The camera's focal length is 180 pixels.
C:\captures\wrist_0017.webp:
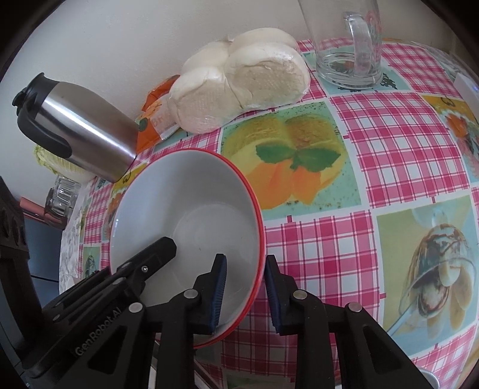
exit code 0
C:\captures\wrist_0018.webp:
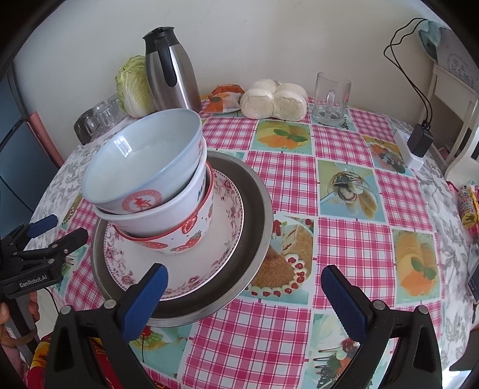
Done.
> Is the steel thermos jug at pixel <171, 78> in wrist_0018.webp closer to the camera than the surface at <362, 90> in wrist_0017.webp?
No
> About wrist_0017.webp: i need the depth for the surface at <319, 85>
About 157mm
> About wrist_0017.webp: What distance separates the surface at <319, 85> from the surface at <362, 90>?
About 50mm
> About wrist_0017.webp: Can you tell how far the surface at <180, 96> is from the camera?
About 141mm
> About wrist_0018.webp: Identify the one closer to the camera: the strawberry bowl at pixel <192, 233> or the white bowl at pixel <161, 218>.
The white bowl
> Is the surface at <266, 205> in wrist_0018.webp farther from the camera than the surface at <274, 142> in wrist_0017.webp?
Yes
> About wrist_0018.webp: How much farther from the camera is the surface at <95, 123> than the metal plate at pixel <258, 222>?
About 297mm
